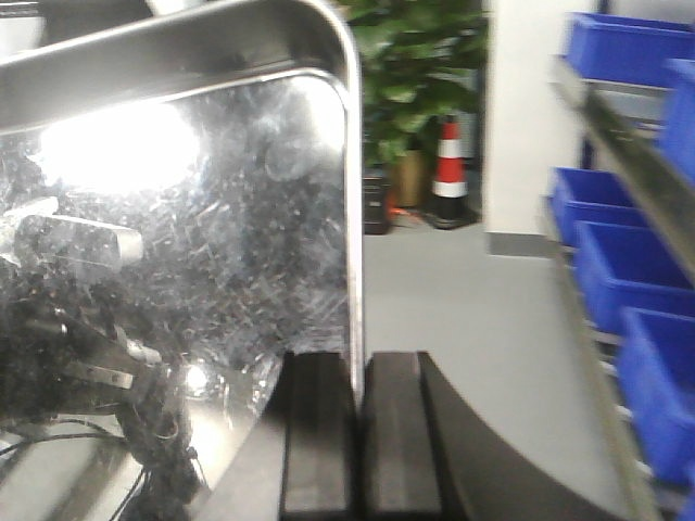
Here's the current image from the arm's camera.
(1) Tell me the distance between the surface at <131, 91> and the surface at <22, 446>. Roughly is fine.
Solution: around 12 cm
(2) Between the surface at <22, 446> and the surface at <353, 112>, which is at greater depth?
Solution: the surface at <22, 446>
(3) Say the depth of the silver tray at <194, 239>. Roughly is fine.
Solution: around 16 cm
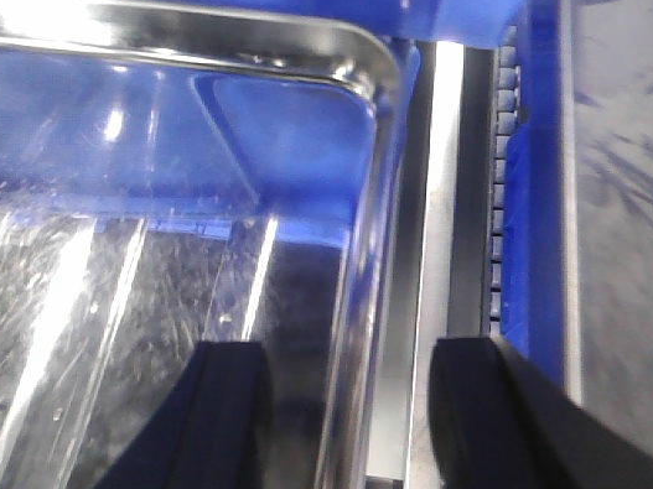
(4) Tell me the distance between the grey strip at <637, 182> and the surface at <267, 427>. Roughly is fine.
Solution: around 15 cm
(5) Between the grey strip at <637, 182> and the surface at <192, 383>, which is at greater depth?
Solution: the grey strip at <637, 182>
(6) Say the depth of the surface at <446, 438>. Roughly is fine.
Solution: around 11 cm
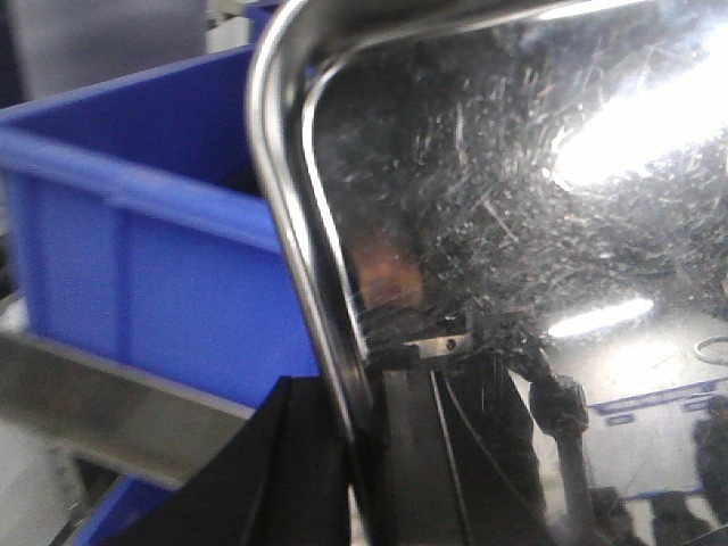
(7) Tell me the distance between the blue bin at <138, 228> and the surface at <460, 206>. Roughly is fine.
Solution: around 26 cm
(8) Between the blue bin at <138, 228> and the surface at <463, 25>, which is at greater depth?
Solution: the blue bin at <138, 228>
(9) Say the depth of the surface at <22, 306>. Roughly is fine.
Solution: around 41 cm
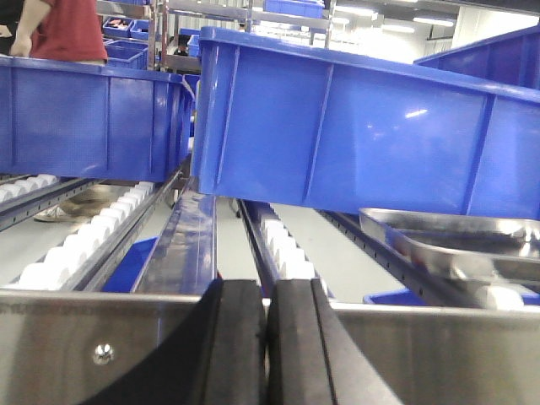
(10) Tell me the distance between the surface at <148, 122> and the tilted blue bin at <355, 126>. Roughly is fine.
Solution: around 37 cm
(11) Between the surface at <458, 389> and the tilted blue bin at <355, 126>, which is at greater depth?
Solution: the tilted blue bin at <355, 126>
(12) Say the depth of the surface at <42, 64>. Roughly is fine.
Solution: around 63 cm
